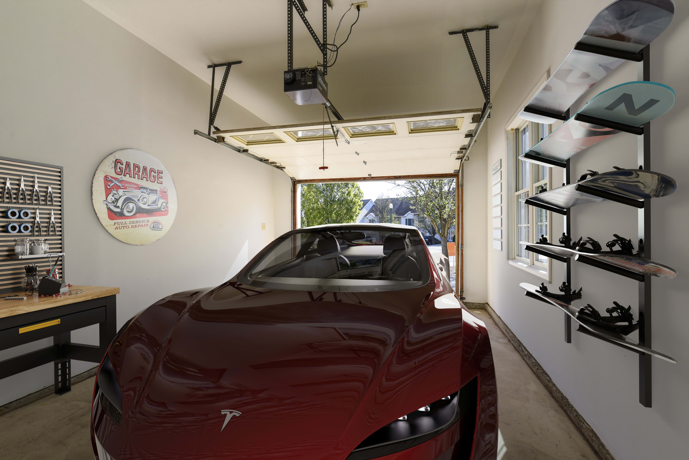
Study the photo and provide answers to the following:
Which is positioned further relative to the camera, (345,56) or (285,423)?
(345,56)

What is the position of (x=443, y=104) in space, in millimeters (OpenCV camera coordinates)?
(1636, -2070, 5207)

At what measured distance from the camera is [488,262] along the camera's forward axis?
556 centimetres

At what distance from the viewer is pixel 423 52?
12.2ft

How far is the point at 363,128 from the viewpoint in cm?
378

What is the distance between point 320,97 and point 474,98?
3.18 m

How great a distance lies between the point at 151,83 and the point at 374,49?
2.56 m

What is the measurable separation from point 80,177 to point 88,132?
425 mm

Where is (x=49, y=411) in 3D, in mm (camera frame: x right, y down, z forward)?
(-2042, 1261, 2180)

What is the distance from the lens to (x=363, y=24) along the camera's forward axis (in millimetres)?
3215

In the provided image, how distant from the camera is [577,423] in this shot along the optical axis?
76.2 inches

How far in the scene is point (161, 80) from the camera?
368 centimetres

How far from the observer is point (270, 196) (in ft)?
21.5

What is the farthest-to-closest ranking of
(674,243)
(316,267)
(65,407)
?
(65,407), (316,267), (674,243)

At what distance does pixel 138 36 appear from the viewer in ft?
11.0

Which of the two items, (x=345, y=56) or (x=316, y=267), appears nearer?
(x=316, y=267)

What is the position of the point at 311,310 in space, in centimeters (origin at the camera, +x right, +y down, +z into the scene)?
(-13, 32, 124)

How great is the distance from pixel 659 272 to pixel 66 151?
12.6 ft

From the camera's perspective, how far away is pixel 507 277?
156 inches

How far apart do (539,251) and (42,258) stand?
12.1 feet

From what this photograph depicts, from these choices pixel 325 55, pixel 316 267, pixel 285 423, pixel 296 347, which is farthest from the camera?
pixel 325 55

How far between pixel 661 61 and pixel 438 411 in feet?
5.40
